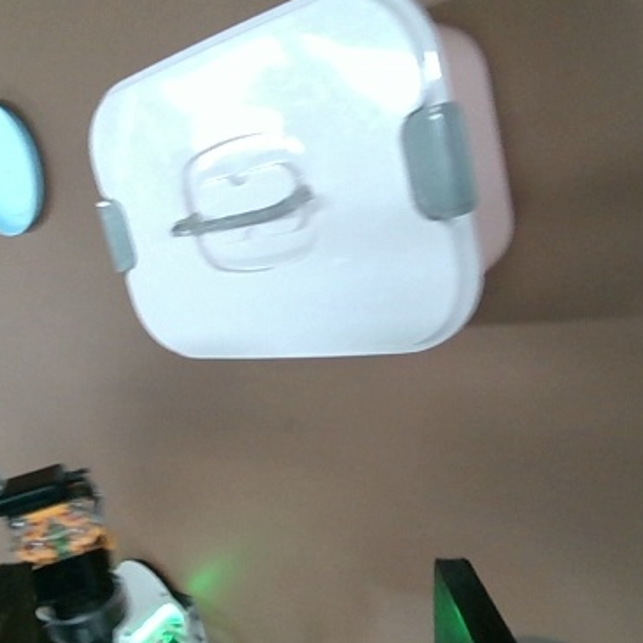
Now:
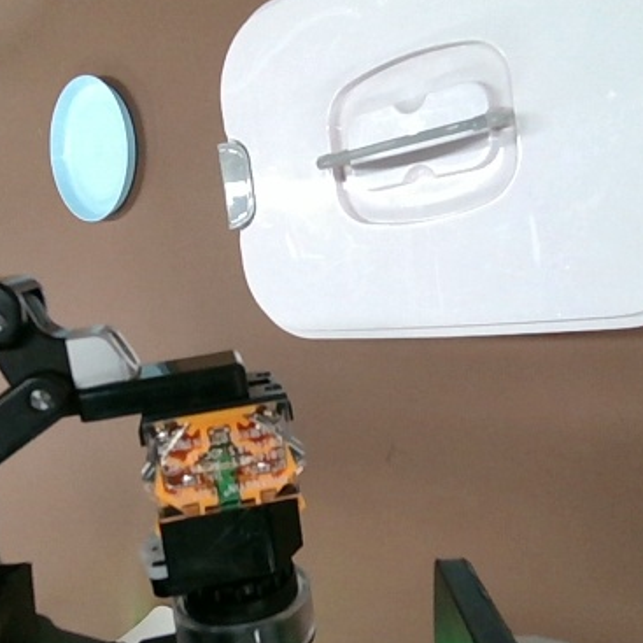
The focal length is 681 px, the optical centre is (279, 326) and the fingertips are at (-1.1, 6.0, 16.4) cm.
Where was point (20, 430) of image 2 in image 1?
out of view
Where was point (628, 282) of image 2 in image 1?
[404, 322]
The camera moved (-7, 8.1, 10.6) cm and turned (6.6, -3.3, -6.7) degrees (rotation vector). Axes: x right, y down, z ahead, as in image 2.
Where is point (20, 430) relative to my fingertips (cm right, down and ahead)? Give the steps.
Match in image 1: out of view, so can't triangulate
Depth: about 14.6 cm
Right of the camera = (x - centre x) * depth / focal length = (20 - 279) * 14.6 / 681 = -5.6 cm
Down from the camera = (y - centre y) * depth / focal length = (430 - 326) * 14.6 / 681 = 2.2 cm
From the fingertips = (right, down, depth) - fingertips = (-5.6, 2.2, 14.6) - (-1.1, 6.0, 16.4) = (-4.5, -3.8, -1.8) cm
Between the fingers? no
